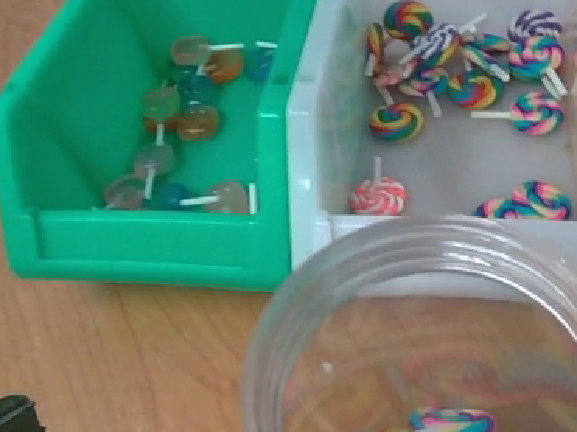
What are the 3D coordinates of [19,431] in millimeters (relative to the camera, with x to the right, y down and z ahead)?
(-37, 30, 87)

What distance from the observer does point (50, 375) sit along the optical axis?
25.7 centimetres

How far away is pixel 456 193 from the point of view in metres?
0.267

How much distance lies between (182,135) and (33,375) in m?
0.136

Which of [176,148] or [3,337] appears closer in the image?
[3,337]

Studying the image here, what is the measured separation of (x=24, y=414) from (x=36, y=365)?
0.616 feet

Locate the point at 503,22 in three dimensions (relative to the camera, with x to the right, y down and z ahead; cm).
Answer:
(11.0, -9.9, 30.5)

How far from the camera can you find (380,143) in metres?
0.295

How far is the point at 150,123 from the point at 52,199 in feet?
0.266

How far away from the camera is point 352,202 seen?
271 mm

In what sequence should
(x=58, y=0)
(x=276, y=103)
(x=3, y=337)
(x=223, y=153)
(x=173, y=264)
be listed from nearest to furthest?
(x=276, y=103) < (x=173, y=264) < (x=3, y=337) < (x=223, y=153) < (x=58, y=0)

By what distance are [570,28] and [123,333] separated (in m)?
0.247

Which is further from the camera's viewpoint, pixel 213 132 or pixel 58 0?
pixel 58 0

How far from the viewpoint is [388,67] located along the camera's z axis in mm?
315

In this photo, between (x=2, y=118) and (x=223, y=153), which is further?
(x=223, y=153)

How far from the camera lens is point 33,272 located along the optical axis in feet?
0.826

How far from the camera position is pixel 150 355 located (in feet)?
0.831

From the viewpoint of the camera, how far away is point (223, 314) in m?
0.258

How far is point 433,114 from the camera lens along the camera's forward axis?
0.982ft

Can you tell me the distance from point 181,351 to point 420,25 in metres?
0.199

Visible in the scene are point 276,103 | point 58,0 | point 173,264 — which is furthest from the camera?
point 58,0

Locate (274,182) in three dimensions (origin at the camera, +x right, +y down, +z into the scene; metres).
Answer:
(-0.005, -0.012, 0.217)

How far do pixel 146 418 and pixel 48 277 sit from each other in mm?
70
